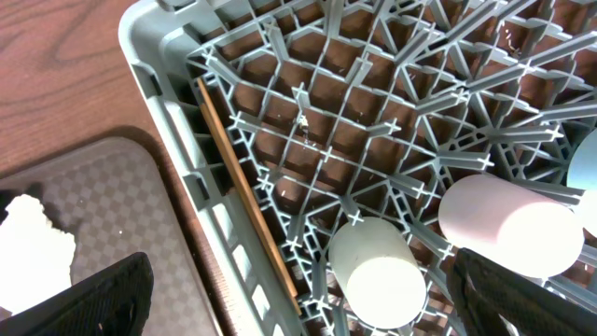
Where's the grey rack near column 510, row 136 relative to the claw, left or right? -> right
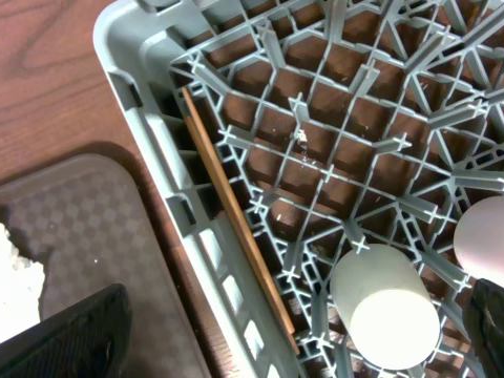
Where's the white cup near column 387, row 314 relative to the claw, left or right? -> right
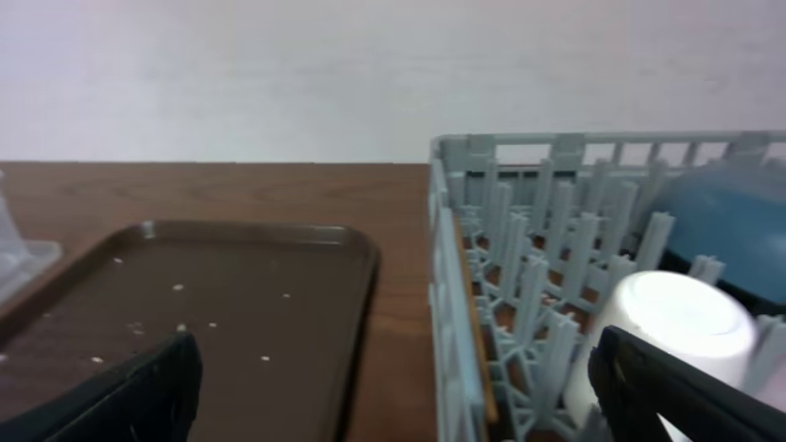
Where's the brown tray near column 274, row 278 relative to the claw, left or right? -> left
